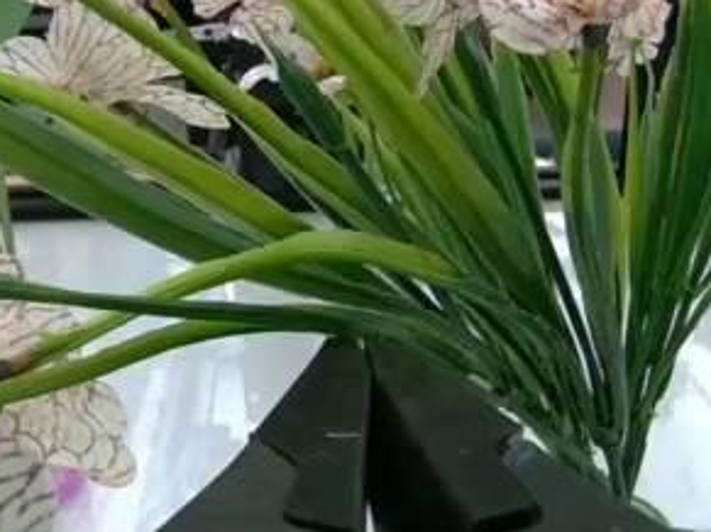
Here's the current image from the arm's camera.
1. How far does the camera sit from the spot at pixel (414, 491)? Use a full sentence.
The picture puts the spot at pixel (414, 491) at a depth of 7.9 cm.
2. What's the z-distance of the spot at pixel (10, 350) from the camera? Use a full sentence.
Relative to the camera, the spot at pixel (10, 350) sits at a depth of 9.5 cm.
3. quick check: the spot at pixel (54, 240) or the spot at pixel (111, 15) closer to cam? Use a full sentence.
Of the two, the spot at pixel (54, 240) and the spot at pixel (111, 15), the one nearest the camera is the spot at pixel (111, 15).
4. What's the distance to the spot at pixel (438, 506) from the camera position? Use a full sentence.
The camera depth at the spot at pixel (438, 506) is 7.1 cm.
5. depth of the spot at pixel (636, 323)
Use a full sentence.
Looking through the camera, the spot at pixel (636, 323) is about 15.7 cm away.
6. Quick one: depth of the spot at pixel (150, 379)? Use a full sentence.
From the lens, the spot at pixel (150, 379) is about 46.9 cm away.
